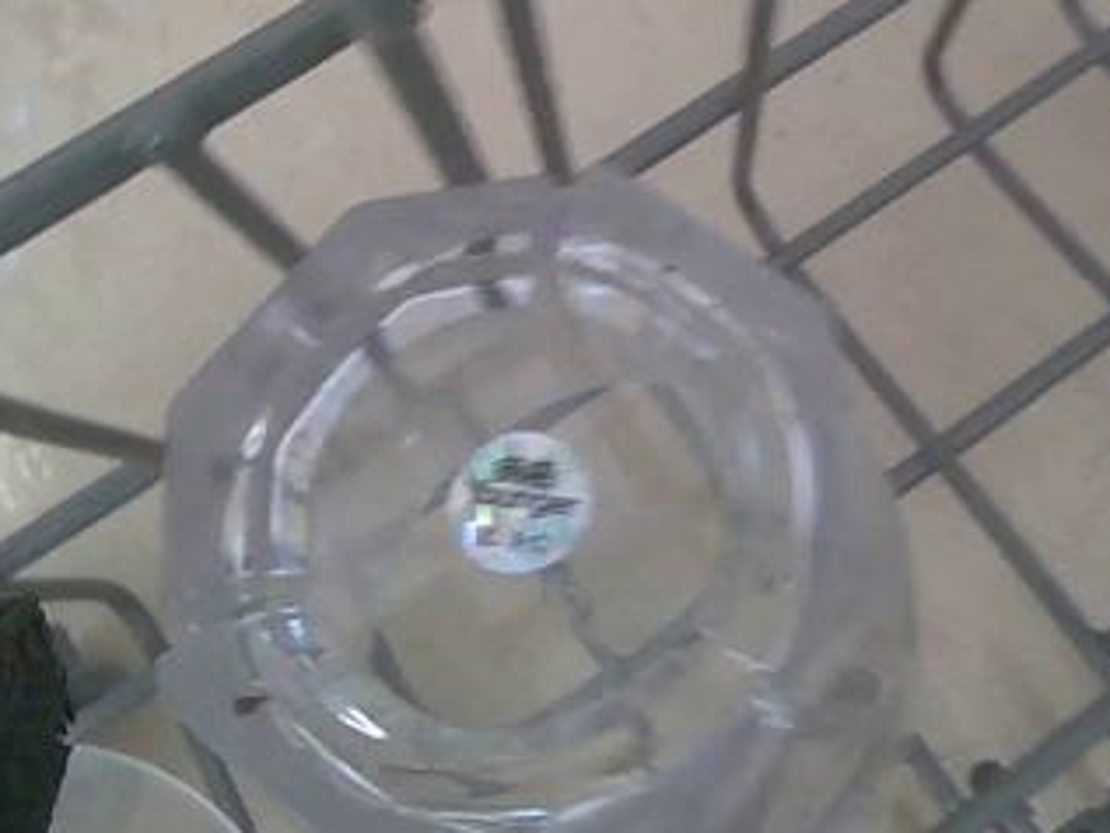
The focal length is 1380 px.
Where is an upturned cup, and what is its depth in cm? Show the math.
Location: (533, 579)
Edge pixels: (306, 829), (803, 296)
Size in pixels = √((803 - 306)² + (829 - 296)²) = 729 px
True size ≈ 6.3 cm
Distance = focal length × true size / size in pixels = 1380 × 6.3 / 729 = 11.9 cm
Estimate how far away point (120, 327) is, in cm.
26.0
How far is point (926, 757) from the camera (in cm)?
23.9
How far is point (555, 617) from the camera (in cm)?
12.0
